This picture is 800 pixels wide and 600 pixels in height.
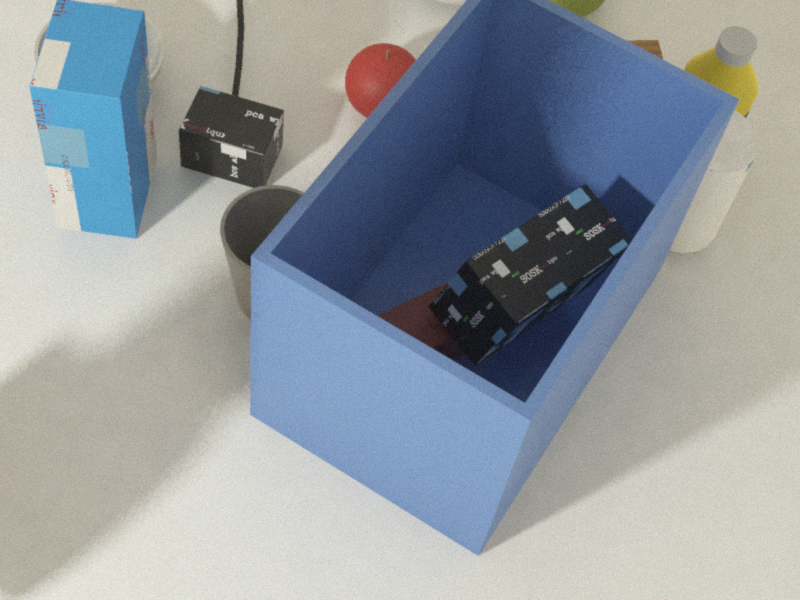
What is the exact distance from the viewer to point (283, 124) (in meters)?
1.212

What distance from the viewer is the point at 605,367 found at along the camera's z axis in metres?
1.118

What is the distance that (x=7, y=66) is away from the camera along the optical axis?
121.7 cm

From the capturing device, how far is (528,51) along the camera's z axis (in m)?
1.053

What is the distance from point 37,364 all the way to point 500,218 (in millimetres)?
390

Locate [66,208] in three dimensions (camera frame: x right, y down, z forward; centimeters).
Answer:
(-26.1, -7.1, 111.1)

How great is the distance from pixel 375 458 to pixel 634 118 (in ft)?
1.024

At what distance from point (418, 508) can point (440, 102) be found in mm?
298

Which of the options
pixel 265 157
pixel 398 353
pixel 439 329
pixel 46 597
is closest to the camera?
pixel 398 353

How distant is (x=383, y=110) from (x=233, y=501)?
305mm

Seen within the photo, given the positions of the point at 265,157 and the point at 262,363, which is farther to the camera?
the point at 265,157

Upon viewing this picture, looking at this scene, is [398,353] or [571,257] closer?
[398,353]

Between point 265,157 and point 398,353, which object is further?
point 265,157

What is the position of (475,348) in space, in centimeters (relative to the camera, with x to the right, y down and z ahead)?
(5.5, 3.5, 103.9)

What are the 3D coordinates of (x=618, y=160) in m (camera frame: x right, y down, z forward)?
(0.167, -0.107, 1.087)

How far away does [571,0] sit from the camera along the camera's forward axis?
126.4cm

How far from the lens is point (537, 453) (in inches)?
40.10

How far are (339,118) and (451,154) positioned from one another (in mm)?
114

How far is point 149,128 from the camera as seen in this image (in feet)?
3.693

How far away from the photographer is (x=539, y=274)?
101.2cm

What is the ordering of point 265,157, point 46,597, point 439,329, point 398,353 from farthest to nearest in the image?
point 265,157 > point 439,329 > point 46,597 > point 398,353

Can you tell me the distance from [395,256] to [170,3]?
12.93 inches

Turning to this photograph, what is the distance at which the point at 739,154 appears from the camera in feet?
3.558
